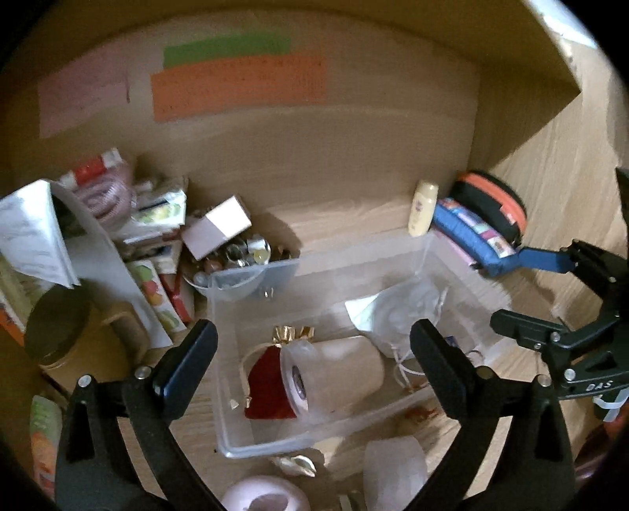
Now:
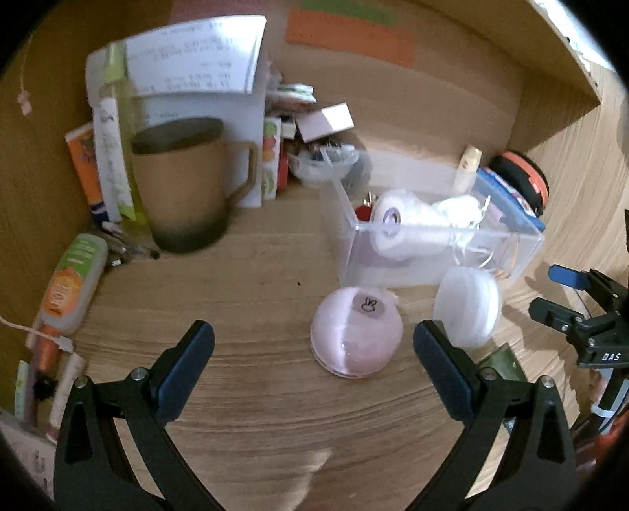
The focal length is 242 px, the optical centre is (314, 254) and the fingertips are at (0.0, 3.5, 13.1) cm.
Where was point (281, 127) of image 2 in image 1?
[155, 268]
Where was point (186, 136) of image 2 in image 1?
[61, 341]
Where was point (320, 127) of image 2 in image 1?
[211, 238]
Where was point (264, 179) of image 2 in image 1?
[163, 319]
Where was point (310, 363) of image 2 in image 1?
out of view
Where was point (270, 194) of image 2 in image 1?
[179, 327]
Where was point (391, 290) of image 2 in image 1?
[309, 452]
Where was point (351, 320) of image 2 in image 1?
out of view
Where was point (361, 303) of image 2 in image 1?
[258, 506]
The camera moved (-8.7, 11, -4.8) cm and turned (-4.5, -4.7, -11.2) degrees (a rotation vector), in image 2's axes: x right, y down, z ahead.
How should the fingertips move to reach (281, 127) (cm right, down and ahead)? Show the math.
In image 1: (155, 268)
Lens distortion: too large to triangulate
Depth by eye ≈ 24.2 cm
Right of the camera ≈ -3.7 cm
Down from the camera ≈ -14.1 cm
Offset = (right, down, depth) − fingertips = (-3.7, -14.1, 24.2) − (0.0, 3.5, 13.1) = (-3.7, -17.6, 11.1) cm
Between the fingers? no
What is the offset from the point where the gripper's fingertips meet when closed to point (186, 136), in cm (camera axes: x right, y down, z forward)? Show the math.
In image 1: (61, 341)
Lens distortion: too large to triangulate
Depth by eye ≈ 14.7 cm
Right of the camera ≈ -9.5 cm
Down from the camera ≈ -8.8 cm
Offset = (right, down, depth) − fingertips = (-9.5, -8.8, 14.7) − (0.0, 3.5, 13.1) = (-9.5, -12.3, 1.6) cm
Between the fingers? no
